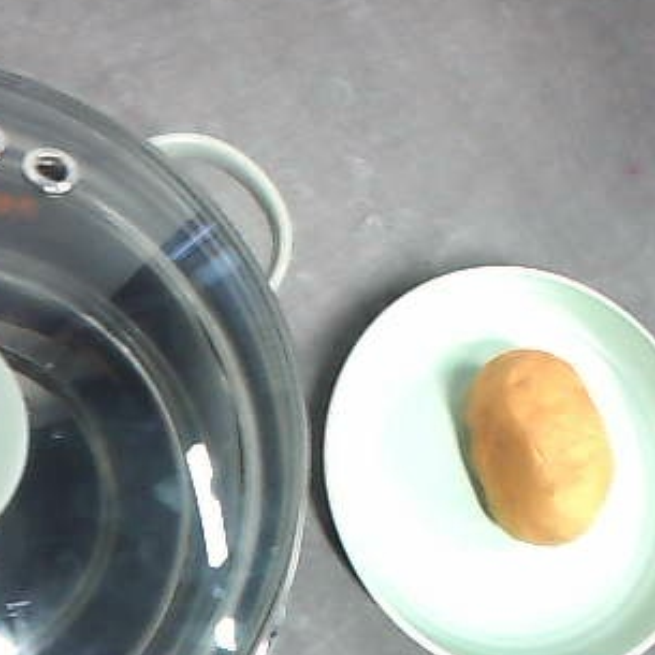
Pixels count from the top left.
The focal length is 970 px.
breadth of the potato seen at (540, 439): 0.063 metres
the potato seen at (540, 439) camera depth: 0.440 metres
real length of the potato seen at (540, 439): 0.092 metres
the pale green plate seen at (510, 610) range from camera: 0.472 metres
